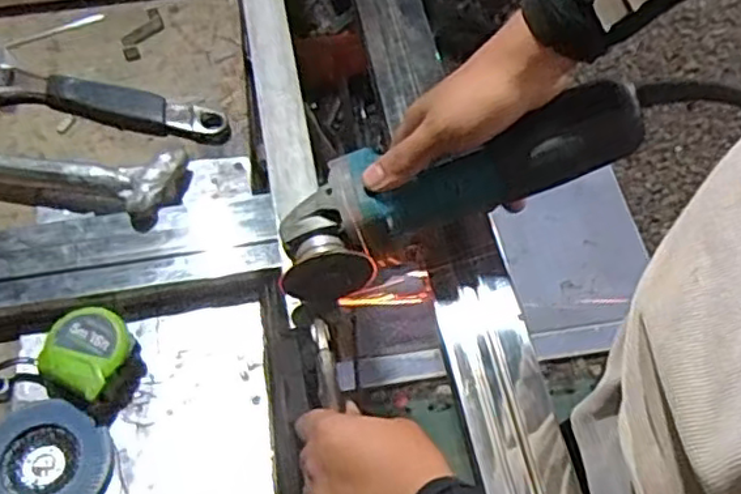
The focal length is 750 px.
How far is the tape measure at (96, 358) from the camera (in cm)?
57.1
